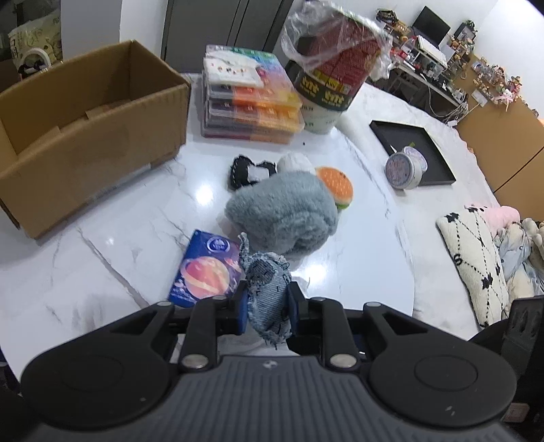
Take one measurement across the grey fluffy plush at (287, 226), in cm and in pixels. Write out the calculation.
Real span: about 8.3 cm
Opposite edges: (267, 178), (300, 257)
Span in pixels = sqrt((300 - 267)^2 + (257 - 178)^2) = 86 px
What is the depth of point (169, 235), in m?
0.230
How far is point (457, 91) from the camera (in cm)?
145.7
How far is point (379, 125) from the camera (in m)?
1.025
